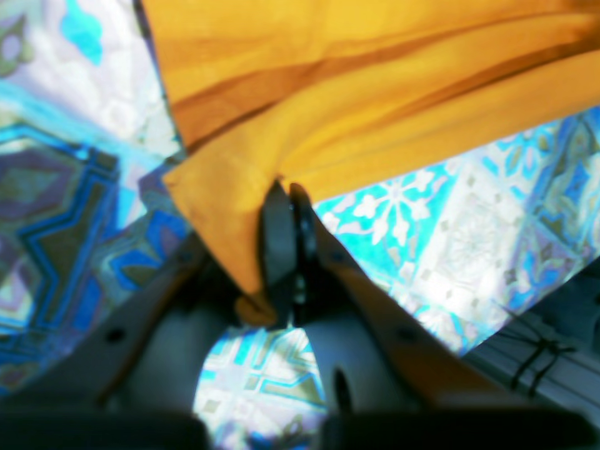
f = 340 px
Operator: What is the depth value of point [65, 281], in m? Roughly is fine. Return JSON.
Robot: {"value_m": 0.13}
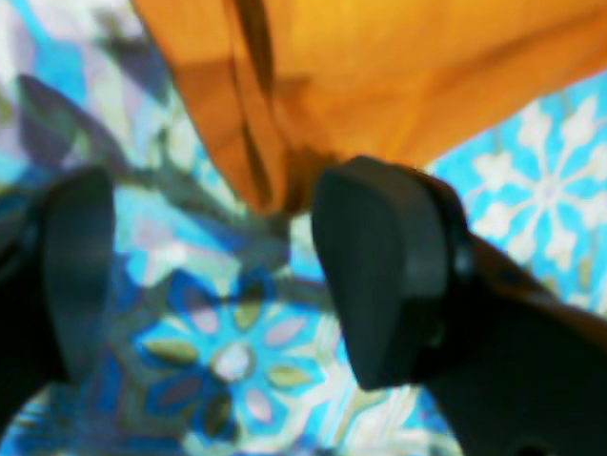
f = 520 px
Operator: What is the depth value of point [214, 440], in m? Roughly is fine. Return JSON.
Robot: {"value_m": 0.19}
